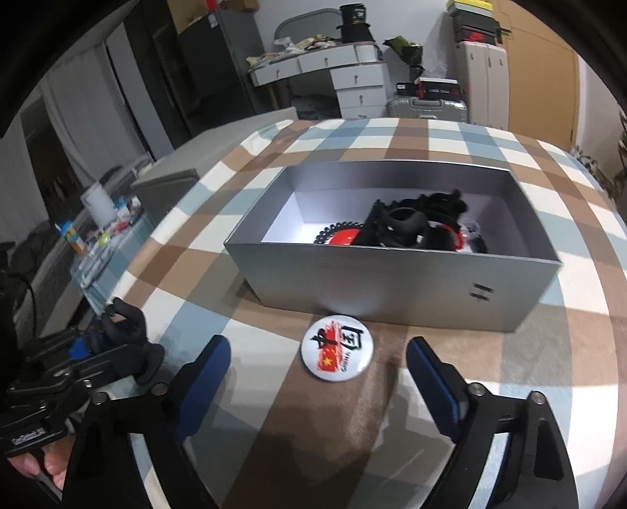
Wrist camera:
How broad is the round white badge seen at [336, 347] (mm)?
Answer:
42
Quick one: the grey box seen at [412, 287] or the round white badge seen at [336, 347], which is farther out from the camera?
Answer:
round white badge
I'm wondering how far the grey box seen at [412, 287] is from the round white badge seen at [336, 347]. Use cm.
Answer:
5.6
